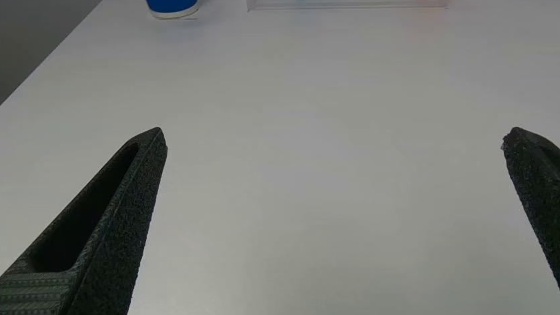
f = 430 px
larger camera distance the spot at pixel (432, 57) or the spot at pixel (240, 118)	the spot at pixel (432, 57)
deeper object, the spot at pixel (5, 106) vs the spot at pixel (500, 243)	the spot at pixel (5, 106)
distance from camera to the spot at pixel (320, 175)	29.8 centimeters
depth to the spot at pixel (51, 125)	36.5 centimeters
